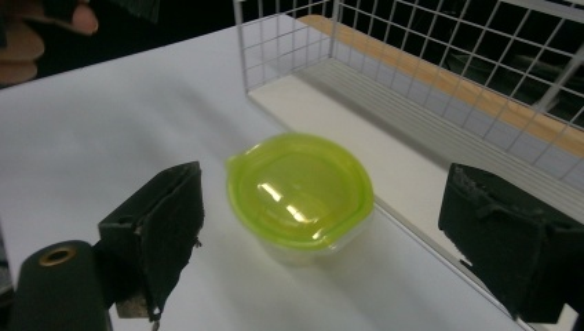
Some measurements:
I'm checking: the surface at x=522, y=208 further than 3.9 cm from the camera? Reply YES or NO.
YES
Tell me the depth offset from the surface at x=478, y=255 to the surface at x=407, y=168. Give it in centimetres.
In this image, the surface at x=407, y=168 is behind the surface at x=478, y=255 by roughly 22.3 cm.
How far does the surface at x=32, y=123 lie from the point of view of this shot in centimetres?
The depth of the surface at x=32, y=123 is 35.3 cm.
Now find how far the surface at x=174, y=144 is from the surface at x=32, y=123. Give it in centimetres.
The 3D distance between the surface at x=32, y=123 and the surface at x=174, y=144 comes to 17.9 cm.
